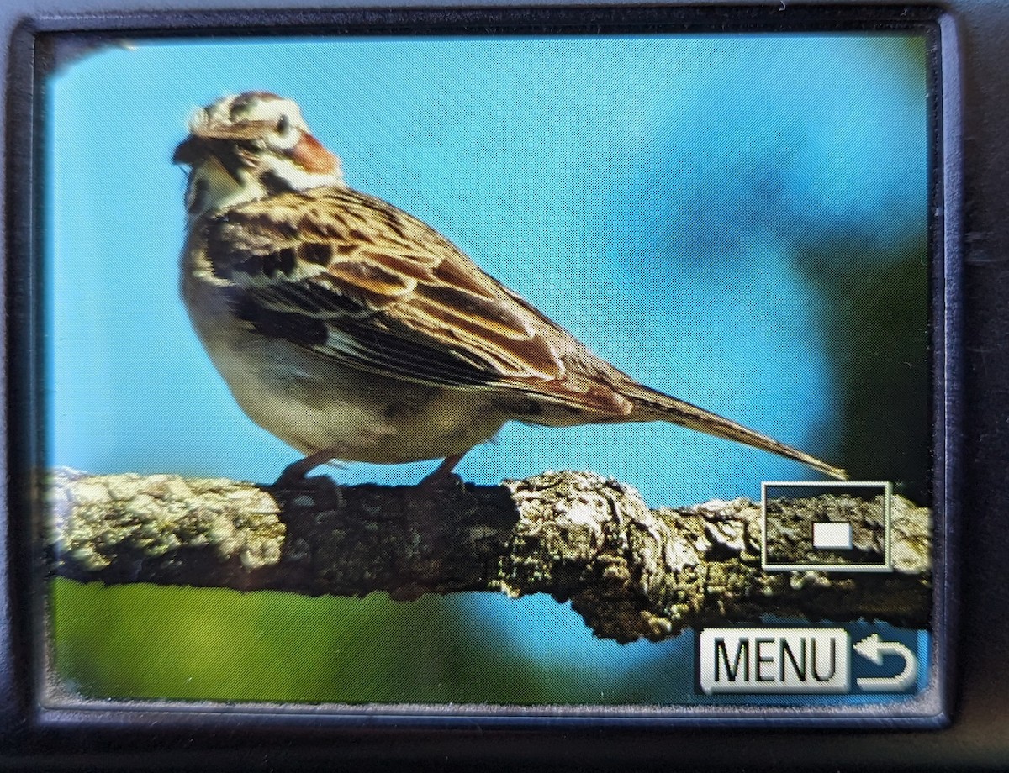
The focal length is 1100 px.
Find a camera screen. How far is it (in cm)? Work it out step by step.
Location: (493, 374)
Edges: (40, 367), (937, 381)
Apparent size = √((937 − 40)² + (381 − 367)²) = 897 px
Real size ≈ 6.1 cm
Distance = focal length × real size / apparent size = 1100 × 6.1 / 897 = 7.5 cm
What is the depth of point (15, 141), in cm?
7.5
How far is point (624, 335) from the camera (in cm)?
7.4
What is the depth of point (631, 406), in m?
0.074
